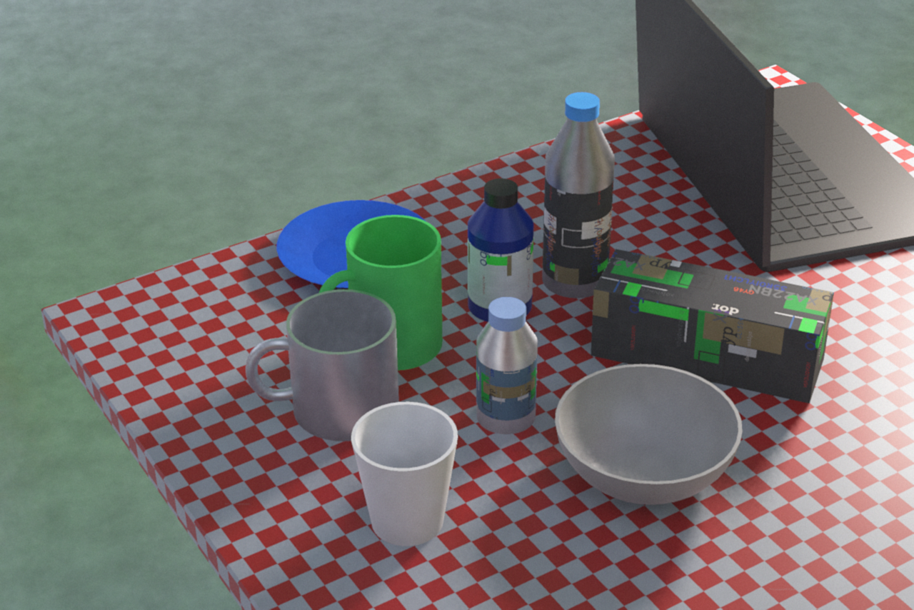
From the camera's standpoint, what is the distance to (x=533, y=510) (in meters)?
1.302

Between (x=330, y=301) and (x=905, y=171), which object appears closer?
(x=330, y=301)

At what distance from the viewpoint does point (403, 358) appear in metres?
1.441

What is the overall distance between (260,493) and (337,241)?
360 mm

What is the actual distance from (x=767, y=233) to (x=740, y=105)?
0.405ft

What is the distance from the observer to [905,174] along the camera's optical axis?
1.685 meters

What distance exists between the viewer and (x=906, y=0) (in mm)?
3573

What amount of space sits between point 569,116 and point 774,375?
28.6 centimetres

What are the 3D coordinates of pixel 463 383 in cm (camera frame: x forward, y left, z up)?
(143.3, -0.6, -6.8)

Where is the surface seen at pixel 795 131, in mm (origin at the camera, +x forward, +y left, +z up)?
(1759, -361, 186)

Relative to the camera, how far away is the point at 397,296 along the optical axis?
4.601 ft

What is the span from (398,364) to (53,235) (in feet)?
5.102

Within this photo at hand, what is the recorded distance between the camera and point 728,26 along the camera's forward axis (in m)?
3.480

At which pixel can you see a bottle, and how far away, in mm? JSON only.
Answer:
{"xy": [499, 249], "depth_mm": 1456}

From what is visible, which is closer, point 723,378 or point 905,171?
point 723,378

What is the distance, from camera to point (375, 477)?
4.015 ft

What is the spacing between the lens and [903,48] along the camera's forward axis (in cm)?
338.9

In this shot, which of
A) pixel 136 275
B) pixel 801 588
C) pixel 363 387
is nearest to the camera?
pixel 801 588
